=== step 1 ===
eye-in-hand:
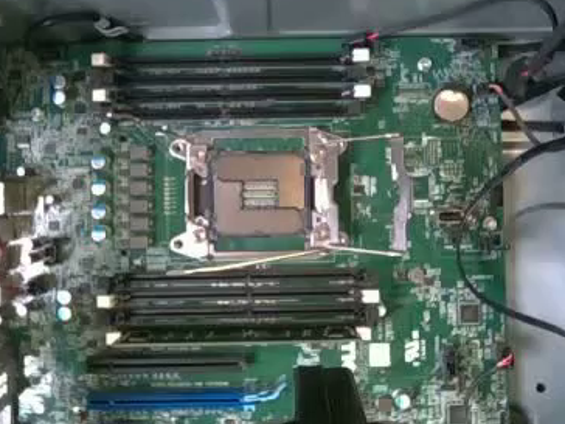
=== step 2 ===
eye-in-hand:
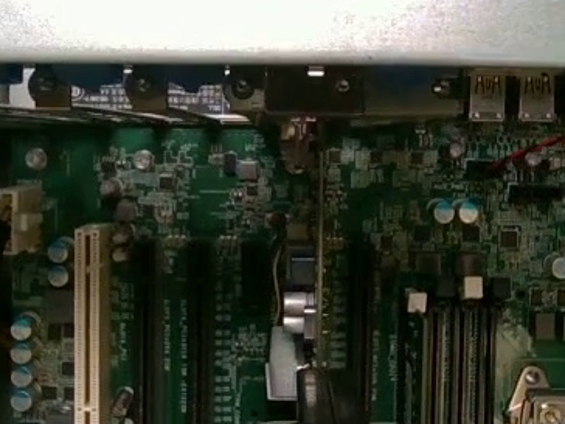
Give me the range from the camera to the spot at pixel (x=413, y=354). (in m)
0.24
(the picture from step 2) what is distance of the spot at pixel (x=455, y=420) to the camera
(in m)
0.24
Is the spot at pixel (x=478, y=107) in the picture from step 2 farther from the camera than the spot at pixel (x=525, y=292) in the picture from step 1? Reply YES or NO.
NO.
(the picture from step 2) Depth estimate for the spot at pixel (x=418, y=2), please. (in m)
0.08
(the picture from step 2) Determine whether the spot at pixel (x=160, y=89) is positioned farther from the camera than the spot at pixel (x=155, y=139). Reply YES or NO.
NO.
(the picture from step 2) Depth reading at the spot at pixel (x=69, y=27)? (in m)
0.08
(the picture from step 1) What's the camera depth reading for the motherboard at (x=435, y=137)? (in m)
0.36
